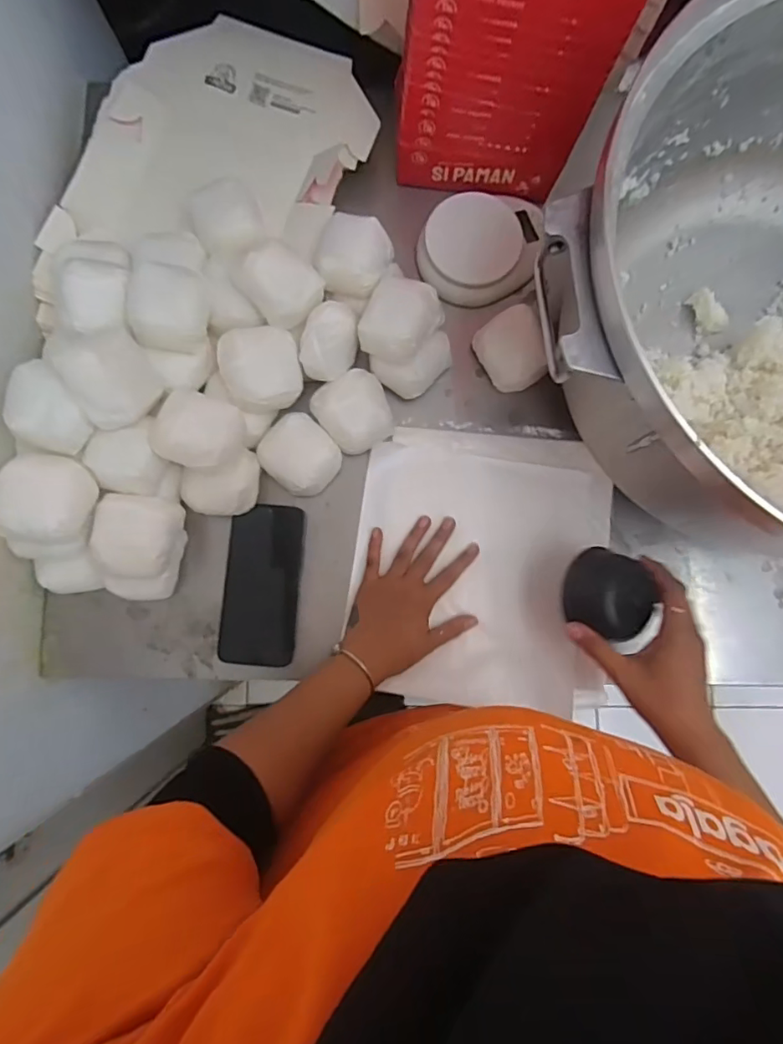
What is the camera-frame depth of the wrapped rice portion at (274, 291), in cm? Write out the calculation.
Edges: (249, 251), (307, 317)
Physical size across the line of sight ~ 8.8 cm
Size in pixels = sqrt((307 - 249)**2 + (317 - 251)**2) = 88 px
Focal length ~ 520 px
Distance from the camera = focal length * physical size / size in pixels = 520 * 8.8 / 88 = 52.0 cm
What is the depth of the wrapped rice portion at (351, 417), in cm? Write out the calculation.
Edges: (325, 383), (369, 450)
Physical size across the line of sight ~ 8.8 cm
Size in pixels = sqrt((369 - 325)**2 + (450 - 383)**2) = 80 px
Distance from the camera = focal length * physical size / size in pixels = 520 * 8.8 / 80 = 57.2 cm
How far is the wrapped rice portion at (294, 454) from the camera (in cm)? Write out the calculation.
Edges: (271, 427), (328, 485)
Physical size across the line of sight ~ 8.7 cm
Size in pixels = sqrt((328 - 271)**2 + (485 - 427)**2) = 81 px
Distance from the camera = focal length * physical size / size in pixels = 520 * 8.7 / 81 = 55.9 cm
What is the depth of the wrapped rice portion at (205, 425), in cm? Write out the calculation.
Edges: (149, 432), (247, 432)
Physical size across the line of sight ~ 10.0 cm
Size in pixels = 247 - 149 = 98 px
Distance from the camera = focal length * physical size / size in pixels = 520 * 10.0 / 98 = 53.1 cm
